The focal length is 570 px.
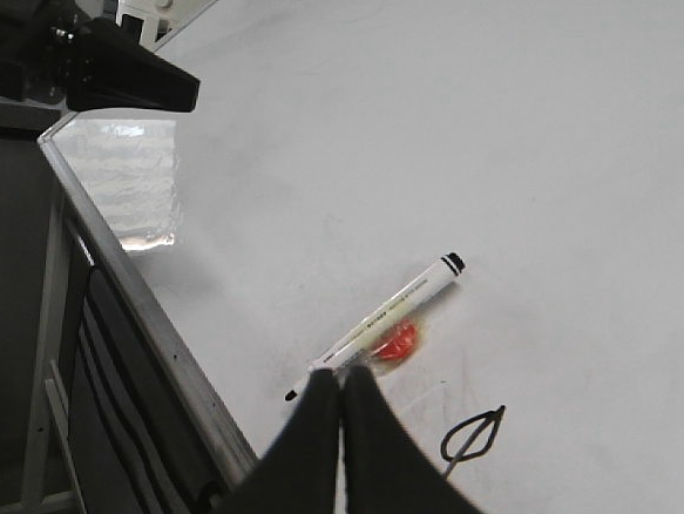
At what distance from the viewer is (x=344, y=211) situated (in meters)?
0.46

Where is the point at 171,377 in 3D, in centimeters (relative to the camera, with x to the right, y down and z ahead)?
(-12.7, 9.0, 43.3)

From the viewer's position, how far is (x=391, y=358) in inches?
14.26

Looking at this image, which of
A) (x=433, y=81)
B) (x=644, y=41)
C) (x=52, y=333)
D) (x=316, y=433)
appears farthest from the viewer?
(x=52, y=333)

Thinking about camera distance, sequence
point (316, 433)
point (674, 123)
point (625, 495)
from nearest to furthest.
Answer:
point (316, 433) < point (625, 495) < point (674, 123)

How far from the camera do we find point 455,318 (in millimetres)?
362

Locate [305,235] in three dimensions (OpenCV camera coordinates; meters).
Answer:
(-0.029, -0.018, 0.464)

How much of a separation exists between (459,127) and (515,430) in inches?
9.69

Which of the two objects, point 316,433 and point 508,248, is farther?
point 508,248

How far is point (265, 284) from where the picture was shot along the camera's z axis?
450mm

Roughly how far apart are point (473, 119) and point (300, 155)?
160 mm

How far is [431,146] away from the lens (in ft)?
1.50

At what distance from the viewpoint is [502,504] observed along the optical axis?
289mm

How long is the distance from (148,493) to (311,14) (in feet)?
1.80

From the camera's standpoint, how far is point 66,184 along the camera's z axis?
0.66 meters

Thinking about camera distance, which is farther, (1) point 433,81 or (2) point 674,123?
(1) point 433,81

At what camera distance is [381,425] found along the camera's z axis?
8.7cm

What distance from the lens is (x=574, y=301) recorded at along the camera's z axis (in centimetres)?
33.5

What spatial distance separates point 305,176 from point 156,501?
341mm

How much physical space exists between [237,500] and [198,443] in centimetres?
36.1

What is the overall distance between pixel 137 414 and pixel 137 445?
0.03 metres

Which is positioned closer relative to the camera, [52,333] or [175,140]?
[175,140]

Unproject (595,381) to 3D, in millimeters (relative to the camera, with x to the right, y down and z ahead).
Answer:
(133, 66, 304)
